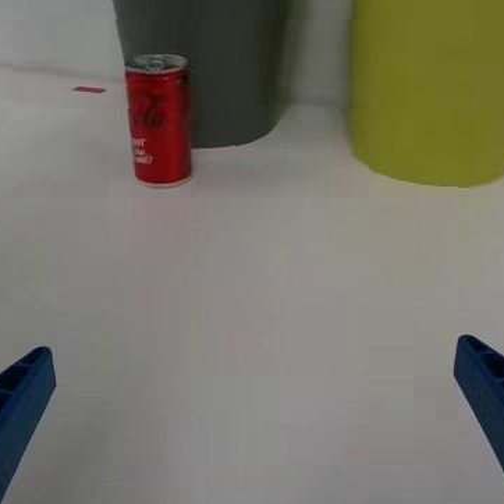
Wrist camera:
The can is roughly 1.9 inches across.
End to end, the can spans about 4.4 inches.
